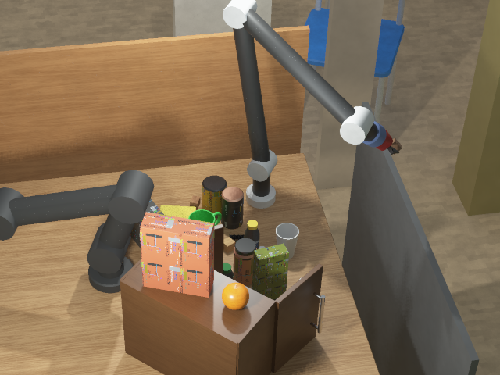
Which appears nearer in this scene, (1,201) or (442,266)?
(1,201)

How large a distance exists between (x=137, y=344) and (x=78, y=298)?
11.47 inches

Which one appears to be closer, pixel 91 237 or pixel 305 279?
pixel 305 279

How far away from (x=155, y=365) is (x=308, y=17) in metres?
2.515

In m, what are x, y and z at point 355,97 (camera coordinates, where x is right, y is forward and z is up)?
(0.436, 4.527, 0.372)

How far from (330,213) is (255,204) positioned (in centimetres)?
139.8

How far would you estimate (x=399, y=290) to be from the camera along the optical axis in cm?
331.4

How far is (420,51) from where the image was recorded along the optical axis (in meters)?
5.653

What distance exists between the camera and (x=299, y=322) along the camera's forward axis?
2.888 metres

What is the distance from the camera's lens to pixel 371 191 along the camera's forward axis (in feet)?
11.520

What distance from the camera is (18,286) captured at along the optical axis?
123.20 inches

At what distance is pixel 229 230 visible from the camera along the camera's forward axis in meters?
3.322

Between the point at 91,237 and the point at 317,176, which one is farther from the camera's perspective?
the point at 317,176

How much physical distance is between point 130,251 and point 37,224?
1.013ft

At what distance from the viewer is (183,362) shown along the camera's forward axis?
2.819 metres

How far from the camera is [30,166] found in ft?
11.569

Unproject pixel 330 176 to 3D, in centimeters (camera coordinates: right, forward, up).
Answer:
(35.4, 480.3, 5.0)
